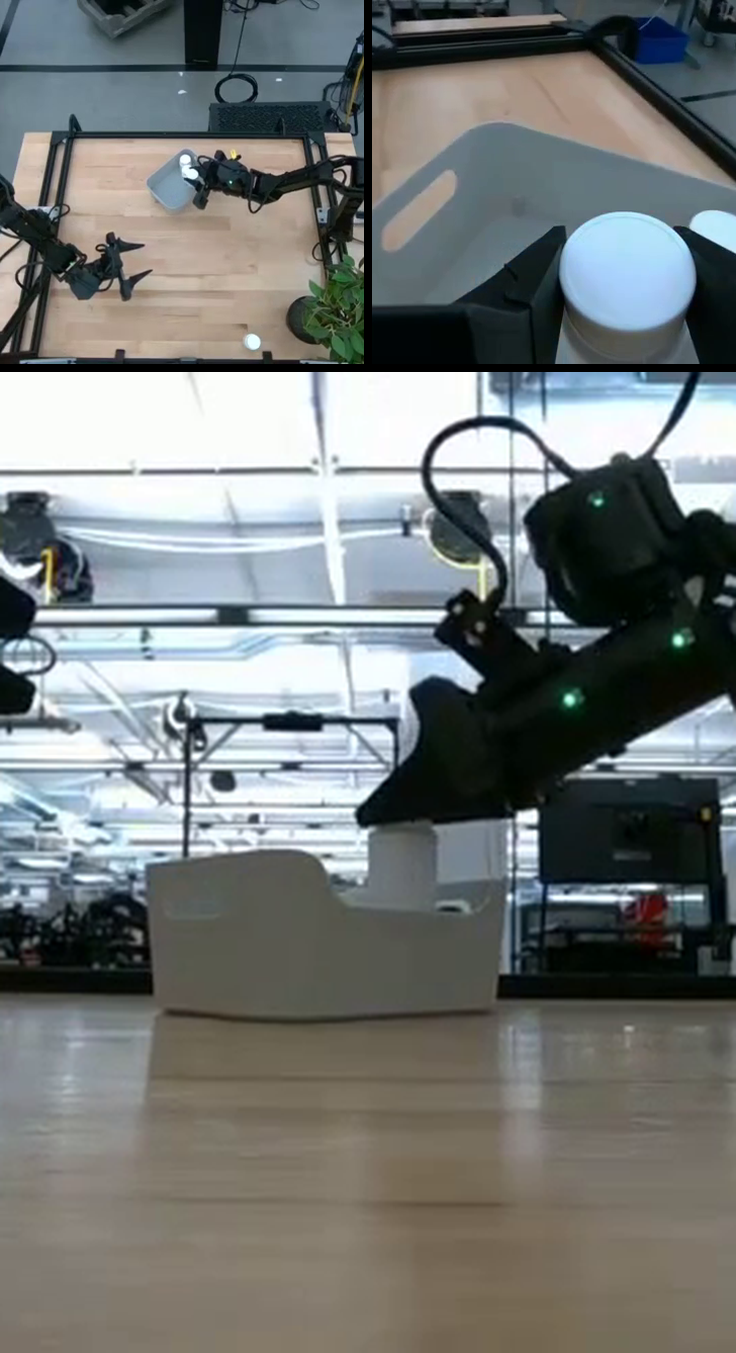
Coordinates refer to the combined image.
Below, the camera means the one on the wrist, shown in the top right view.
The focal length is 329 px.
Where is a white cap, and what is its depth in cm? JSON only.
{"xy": [627, 265], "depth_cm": 7.9}
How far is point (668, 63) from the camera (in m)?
2.712
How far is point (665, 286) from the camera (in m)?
0.076
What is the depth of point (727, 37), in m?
3.179
